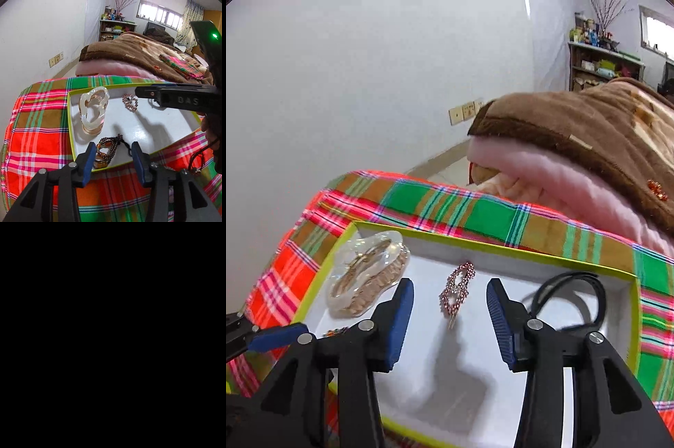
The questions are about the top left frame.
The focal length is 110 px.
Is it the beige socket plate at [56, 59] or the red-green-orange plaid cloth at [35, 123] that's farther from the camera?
beige socket plate

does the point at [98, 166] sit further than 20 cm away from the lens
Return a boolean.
False

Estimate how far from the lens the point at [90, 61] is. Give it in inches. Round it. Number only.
16

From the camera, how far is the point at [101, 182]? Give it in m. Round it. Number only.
0.13

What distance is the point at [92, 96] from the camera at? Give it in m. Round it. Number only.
0.19

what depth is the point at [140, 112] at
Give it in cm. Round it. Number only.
22

